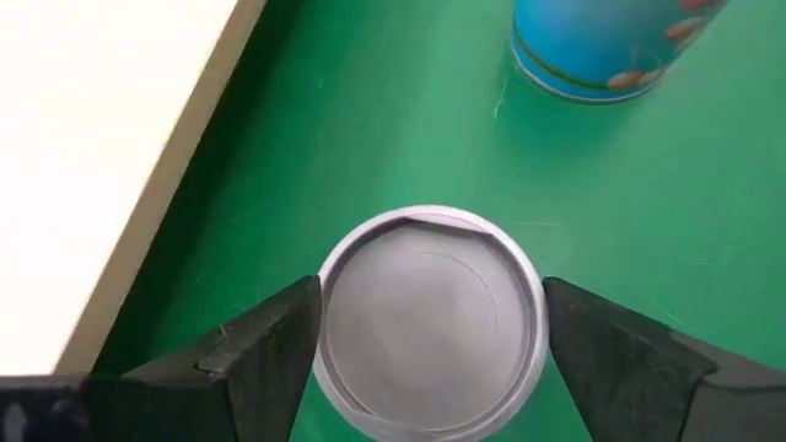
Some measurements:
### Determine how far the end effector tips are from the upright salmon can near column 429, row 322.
0.8 cm

